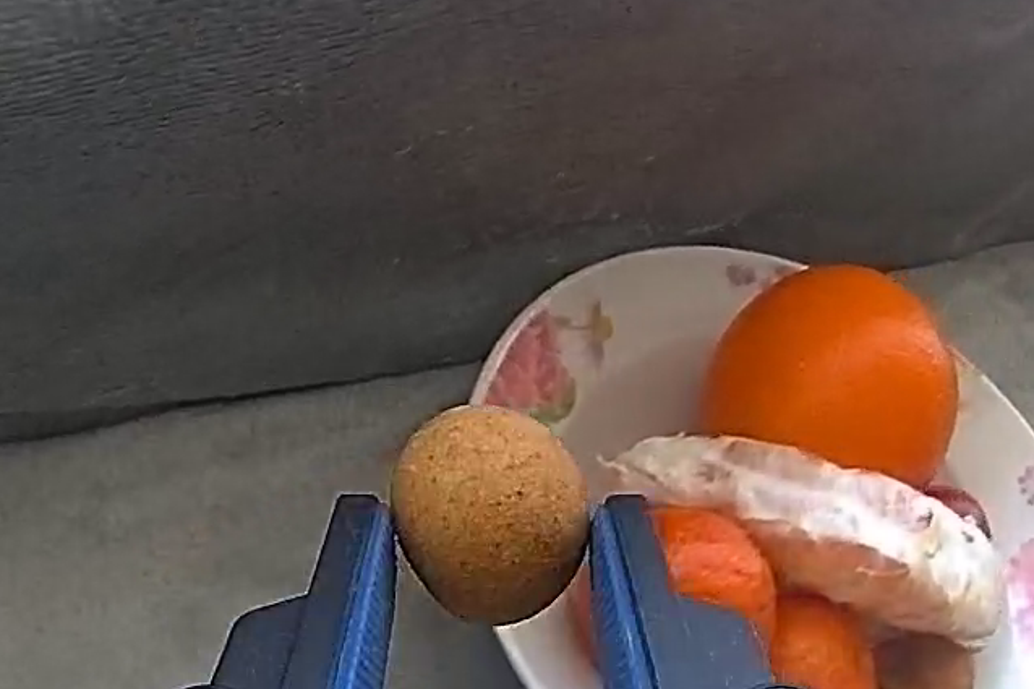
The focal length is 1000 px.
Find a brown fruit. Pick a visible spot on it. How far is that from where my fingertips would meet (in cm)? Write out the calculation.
Where the fingertips would meet: pixel (491, 528), depth ≈ 13.1 cm
Brown fruit: pixel (490, 514), depth ≈ 11.3 cm
Ahead = object depth − fingertip depth = 11.3 − 13.1 = -1.8 cm
Right of the fingertips ≈ 0.0 cm
Down from the fingertips ≈ -0.6 cm
Straight-line distance = √(ahead² + right² + down²) = √((-1.8)² + 0.0² + (-0.6)²) = 1.9 cm
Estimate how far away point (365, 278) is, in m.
0.232
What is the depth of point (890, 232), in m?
0.329
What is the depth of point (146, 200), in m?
0.174
